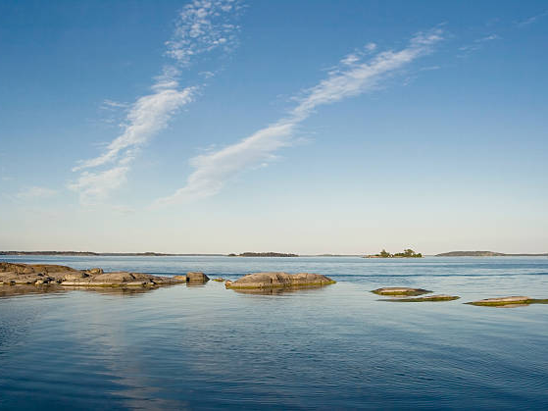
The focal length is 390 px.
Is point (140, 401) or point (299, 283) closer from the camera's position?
point (140, 401)

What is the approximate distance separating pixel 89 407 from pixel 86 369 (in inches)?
162

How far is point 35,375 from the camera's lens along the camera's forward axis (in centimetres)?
1423

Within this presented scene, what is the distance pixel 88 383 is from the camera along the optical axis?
43.9 ft

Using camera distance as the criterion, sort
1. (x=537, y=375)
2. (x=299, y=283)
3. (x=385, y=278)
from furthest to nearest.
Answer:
(x=385, y=278)
(x=299, y=283)
(x=537, y=375)

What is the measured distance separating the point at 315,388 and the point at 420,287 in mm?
42864

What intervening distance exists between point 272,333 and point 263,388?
8902 millimetres

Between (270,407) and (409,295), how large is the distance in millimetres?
32155

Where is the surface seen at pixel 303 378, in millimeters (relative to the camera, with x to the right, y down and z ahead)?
(1055, 6204, 14043)

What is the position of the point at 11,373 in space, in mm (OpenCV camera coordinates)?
(-9720, 6216, 14385)

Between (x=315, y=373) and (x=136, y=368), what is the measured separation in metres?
6.88

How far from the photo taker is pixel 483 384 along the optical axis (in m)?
13.7

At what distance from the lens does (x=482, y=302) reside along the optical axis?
33148mm

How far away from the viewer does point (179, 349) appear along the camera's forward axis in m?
18.0

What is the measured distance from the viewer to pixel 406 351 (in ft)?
58.6

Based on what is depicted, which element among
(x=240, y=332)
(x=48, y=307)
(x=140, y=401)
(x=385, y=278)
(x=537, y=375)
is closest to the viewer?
(x=140, y=401)

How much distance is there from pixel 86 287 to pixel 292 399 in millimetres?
45810

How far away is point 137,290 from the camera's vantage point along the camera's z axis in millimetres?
47284

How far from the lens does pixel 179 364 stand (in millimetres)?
15680

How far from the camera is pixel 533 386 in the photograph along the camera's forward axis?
13.4 meters

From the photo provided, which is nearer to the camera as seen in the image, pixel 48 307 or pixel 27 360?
pixel 27 360

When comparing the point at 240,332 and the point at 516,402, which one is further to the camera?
the point at 240,332

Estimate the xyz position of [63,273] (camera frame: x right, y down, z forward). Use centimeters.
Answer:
(-3373, 1089, 6232)
